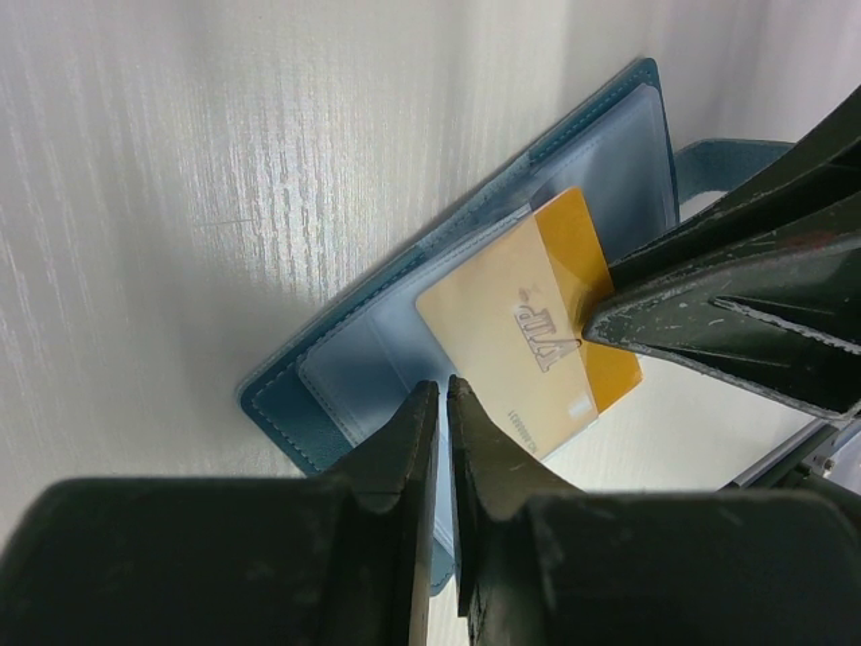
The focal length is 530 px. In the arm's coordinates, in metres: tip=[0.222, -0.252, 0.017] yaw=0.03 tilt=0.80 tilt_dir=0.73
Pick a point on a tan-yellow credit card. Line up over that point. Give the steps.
Tan-yellow credit card: at (498, 312)
Where the gripper would land: (425, 382)
Error right in the picture ≈ 0.018 m
Error up in the picture ≈ 0.020 m
Picture right, in the arm's axes = (cos(yaw), sin(yaw)) = (cos(0.03), sin(0.03)) = (1.000, 0.030)
Picture up, in the arm's axes = (-sin(yaw), cos(yaw)) = (-0.030, 1.000)
Move = error right · picture right + error up · picture up = 0.018 · (1.000, 0.030) + 0.020 · (-0.030, 1.000) = (0.017, 0.021) m
Target = tip + move = (0.222, -0.252) + (0.017, 0.021) = (0.239, -0.231) m
Distance to move = √(0.017² + 0.021²) = 0.027 m
Lined up before moving (within 0.02 m)? 0.027 ≥ 0.02, so no
